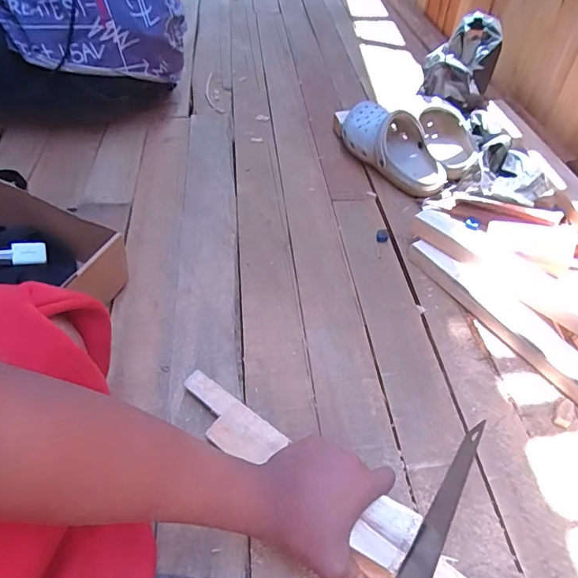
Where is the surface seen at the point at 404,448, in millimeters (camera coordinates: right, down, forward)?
(135, 186, 522)

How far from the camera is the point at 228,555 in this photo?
44.2 cm

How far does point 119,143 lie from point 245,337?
22.16 inches

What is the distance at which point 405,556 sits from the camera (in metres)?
0.39

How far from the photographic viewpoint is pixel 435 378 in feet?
1.92

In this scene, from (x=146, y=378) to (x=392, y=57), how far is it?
123.0 centimetres

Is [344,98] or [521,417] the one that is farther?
[344,98]

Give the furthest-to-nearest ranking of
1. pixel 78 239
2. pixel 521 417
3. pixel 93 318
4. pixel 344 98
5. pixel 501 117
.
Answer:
pixel 344 98
pixel 501 117
pixel 78 239
pixel 521 417
pixel 93 318

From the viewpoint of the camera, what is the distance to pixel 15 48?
79.8cm

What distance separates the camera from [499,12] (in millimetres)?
1081

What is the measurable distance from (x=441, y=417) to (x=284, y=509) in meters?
0.26

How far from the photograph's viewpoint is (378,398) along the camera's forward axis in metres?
0.56

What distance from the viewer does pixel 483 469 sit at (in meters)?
0.50

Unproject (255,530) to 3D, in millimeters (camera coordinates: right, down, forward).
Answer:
(-26, 192, 360)

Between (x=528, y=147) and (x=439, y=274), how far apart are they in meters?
0.40

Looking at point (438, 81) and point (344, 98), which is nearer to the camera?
point (438, 81)

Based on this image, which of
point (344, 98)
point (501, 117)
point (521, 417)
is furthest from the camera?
point (344, 98)

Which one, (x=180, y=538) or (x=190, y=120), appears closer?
(x=180, y=538)

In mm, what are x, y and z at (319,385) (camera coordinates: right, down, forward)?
(40, 125, 579)

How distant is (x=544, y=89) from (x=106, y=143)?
92.6 centimetres

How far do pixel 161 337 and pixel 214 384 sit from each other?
0.409ft

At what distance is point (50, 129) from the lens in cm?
93.7

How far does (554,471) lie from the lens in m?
0.50
